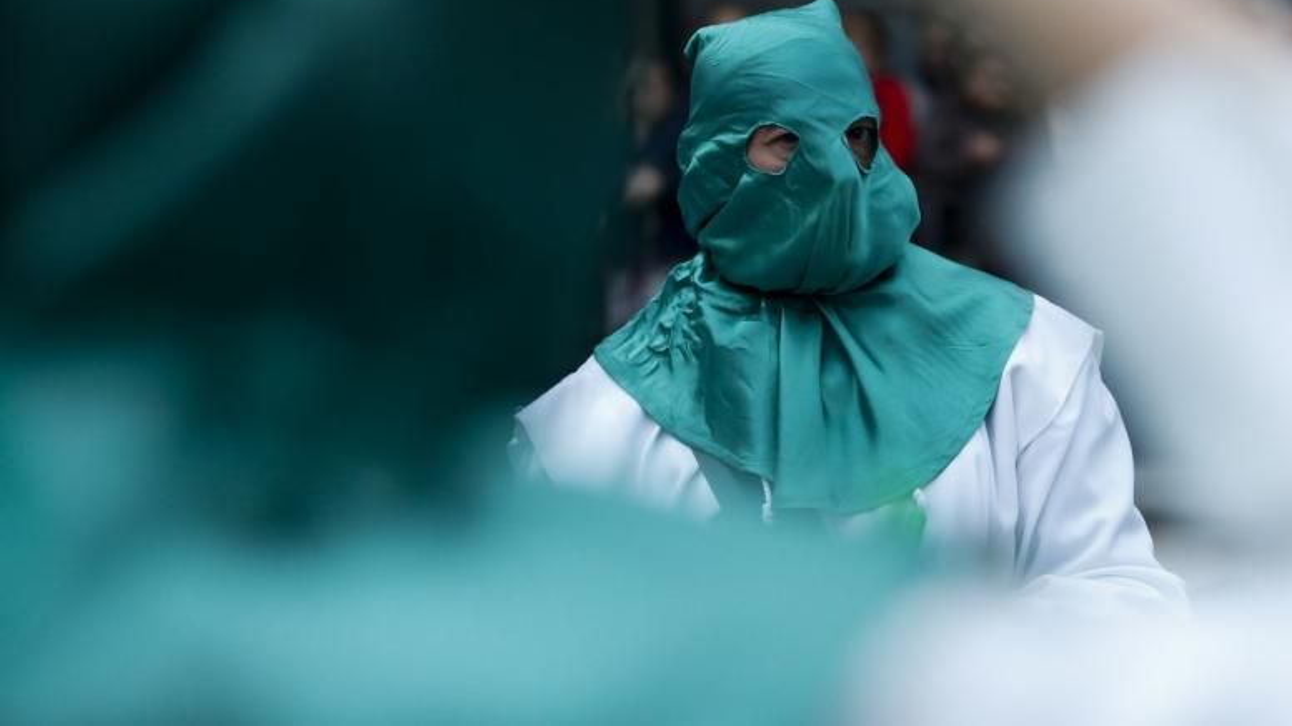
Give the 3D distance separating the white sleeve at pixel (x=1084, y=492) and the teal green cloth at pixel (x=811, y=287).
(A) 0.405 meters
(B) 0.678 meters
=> A
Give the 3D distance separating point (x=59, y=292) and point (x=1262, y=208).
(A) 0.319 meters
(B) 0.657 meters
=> B
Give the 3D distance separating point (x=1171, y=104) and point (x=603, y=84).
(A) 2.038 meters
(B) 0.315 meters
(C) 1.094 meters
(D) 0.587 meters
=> B
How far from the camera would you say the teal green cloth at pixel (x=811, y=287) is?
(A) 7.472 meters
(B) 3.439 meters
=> B
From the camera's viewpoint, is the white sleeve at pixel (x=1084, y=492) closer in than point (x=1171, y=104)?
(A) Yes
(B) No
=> B
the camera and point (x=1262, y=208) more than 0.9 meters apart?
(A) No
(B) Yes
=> B
